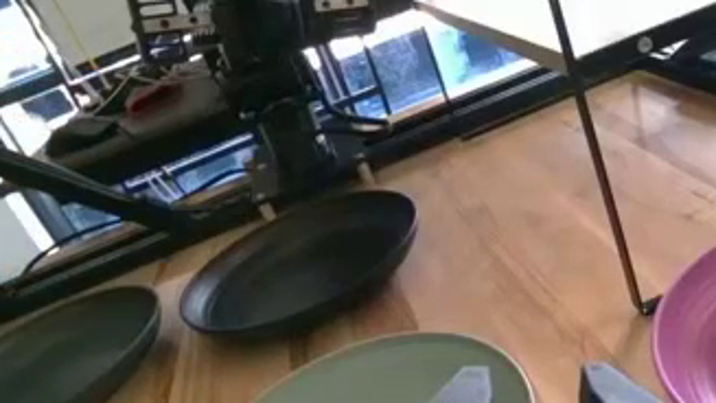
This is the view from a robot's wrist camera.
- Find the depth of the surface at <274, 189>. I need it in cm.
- 74.1 cm or so.
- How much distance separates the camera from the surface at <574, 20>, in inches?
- That's 15.0 in.
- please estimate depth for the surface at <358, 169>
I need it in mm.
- I'd estimate 751 mm.
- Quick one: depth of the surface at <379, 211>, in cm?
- It's roughly 60.8 cm from the lens.
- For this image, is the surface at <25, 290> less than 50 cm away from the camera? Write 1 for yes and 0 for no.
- 0
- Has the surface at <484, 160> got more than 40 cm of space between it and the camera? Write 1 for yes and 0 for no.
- 1
